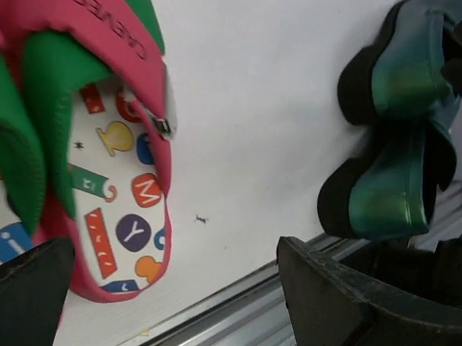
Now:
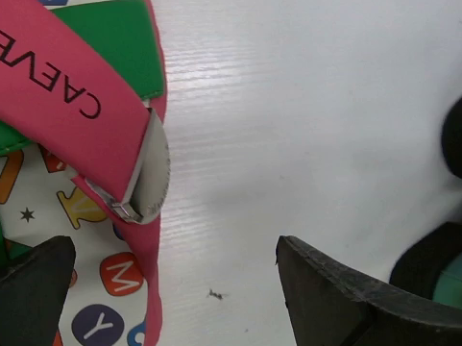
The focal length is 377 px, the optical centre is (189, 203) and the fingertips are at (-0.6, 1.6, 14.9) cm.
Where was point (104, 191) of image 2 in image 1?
[149, 112]
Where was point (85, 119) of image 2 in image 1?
[140, 59]
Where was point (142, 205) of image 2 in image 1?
[172, 127]
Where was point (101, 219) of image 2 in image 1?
[128, 148]
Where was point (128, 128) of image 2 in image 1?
[158, 70]
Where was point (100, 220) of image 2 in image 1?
[128, 149]
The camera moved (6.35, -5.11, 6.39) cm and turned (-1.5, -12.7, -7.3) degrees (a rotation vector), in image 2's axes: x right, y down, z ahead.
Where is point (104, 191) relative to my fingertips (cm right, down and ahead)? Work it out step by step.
In image 1: (149, 112)
Lens distortion: small
With the camera's turn undone = (149, 112) rotated by (1.5, 12.7, 7.3) degrees = (245, 102)
Shift in x = 245 - 104 = 141 px
Pixels from centre = 245 - 189 = 56 px
Depth = (focal length · move right - pixels from centre · move ahead) / shift = (377 · 6.35 - 56 · 6.39) / 141 = (2393.95 - 357.84) / 141 = 2036.11 / 141 = 14.4 cm
Right of the camera = (x - centre x) · depth / focal length = (104 - 189) · 14.4 / 377 = -3.2 cm
Down from the camera = (y - centre y) · depth / focal length = (191 - 203) · 14.4 / 377 = -0.5 cm
Offset = (right, down, depth) - fingertips = (-3.2, -0.5, 14.4) - (-0.6, 1.6, 14.9) = (-2.6, -2.1, -0.5) cm
Between the fingers? maybe
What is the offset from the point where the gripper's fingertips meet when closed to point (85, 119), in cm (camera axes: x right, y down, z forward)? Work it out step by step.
In image 1: (140, 59)
Lens distortion: small
With the camera's turn undone = (140, 59) rotated by (1.5, 12.7, 7.3) degrees = (243, 48)
Shift in x = 243 - 85 = 158 px
Pixels from centre = 243 - 189 = 54 px
Depth = (focal length · move right - pixels from centre · move ahead) / shift = (377 · 6.35 - 54 · 6.39) / 158 = (2393.95 - 345.06) / 158 = 2048.89 / 158 = 13.0 cm
Right of the camera = (x - centre x) · depth / focal length = (85 - 189) · 13.0 / 377 = -3.6 cm
Down from the camera = (y - centre y) · depth / focal length = (119 - 203) · 13.0 / 377 = -2.9 cm
Offset = (right, down, depth) - fingertips = (-3.6, -2.9, 13.0) - (-0.6, 1.6, 14.9) = (-3.0, -4.5, -1.9) cm
Between the fingers? no
